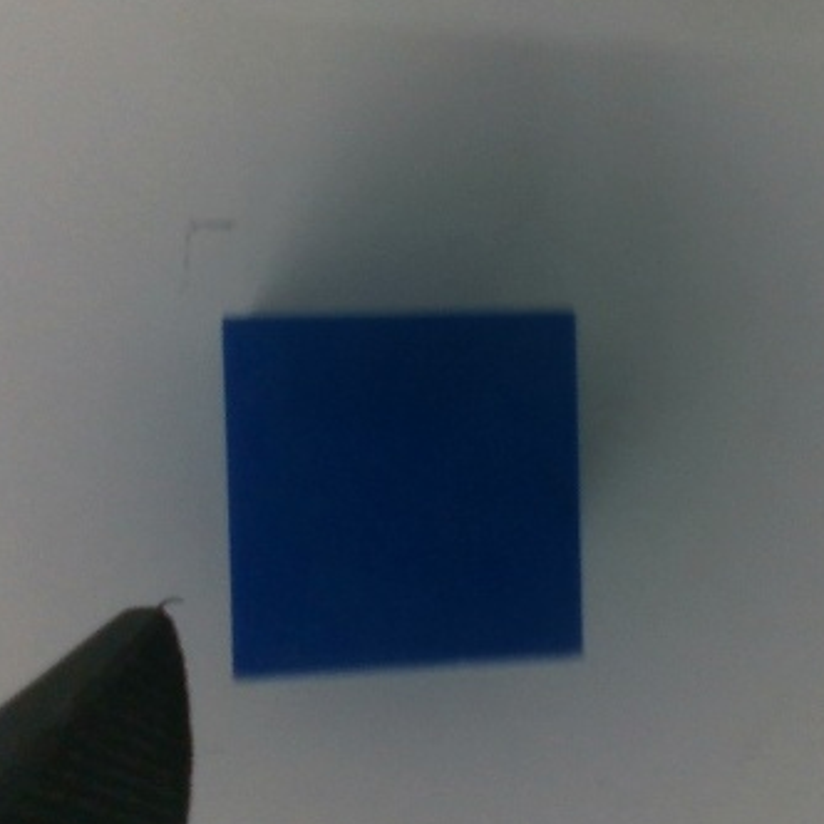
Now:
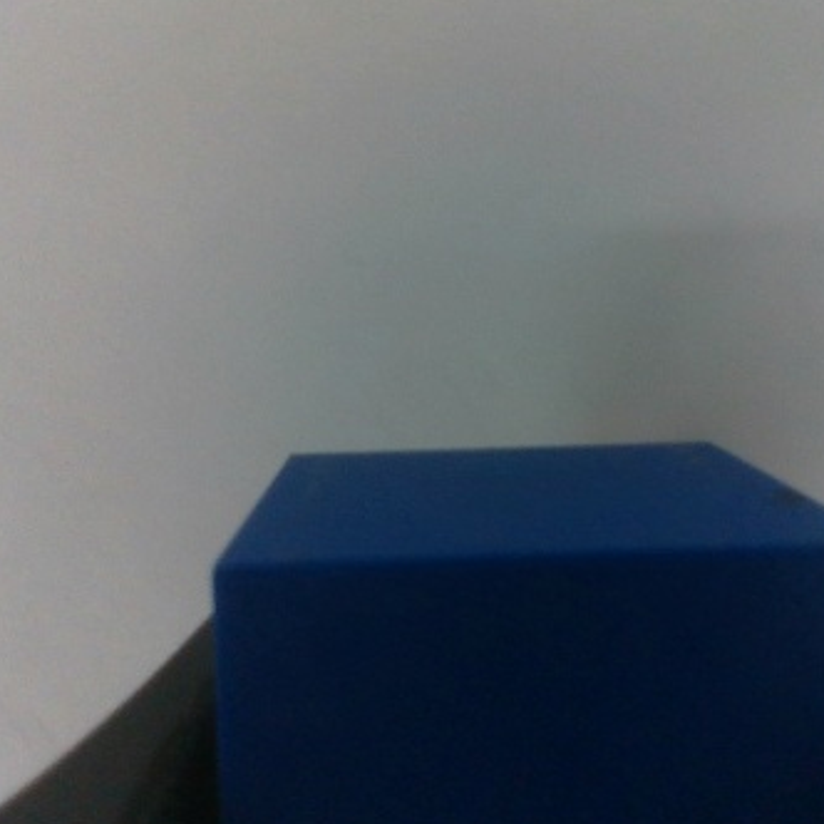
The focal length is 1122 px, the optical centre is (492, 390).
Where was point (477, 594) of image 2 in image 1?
moved
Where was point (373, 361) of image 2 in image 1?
out of view
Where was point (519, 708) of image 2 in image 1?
moved
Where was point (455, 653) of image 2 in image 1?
moved
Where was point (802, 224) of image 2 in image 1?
out of view
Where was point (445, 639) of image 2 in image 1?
moved
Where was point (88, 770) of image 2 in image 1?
on the gripper
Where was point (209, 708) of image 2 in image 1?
on the gripper
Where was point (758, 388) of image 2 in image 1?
out of view
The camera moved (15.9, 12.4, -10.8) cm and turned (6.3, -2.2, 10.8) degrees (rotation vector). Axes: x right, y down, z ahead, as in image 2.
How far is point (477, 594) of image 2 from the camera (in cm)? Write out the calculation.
Match in image 1: it moved, so can't triangulate
Estimated depth: about 10.0 cm
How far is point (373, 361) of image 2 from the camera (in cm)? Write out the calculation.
Match in image 1: out of view, so can't triangulate
Estimated depth: about 31.7 cm
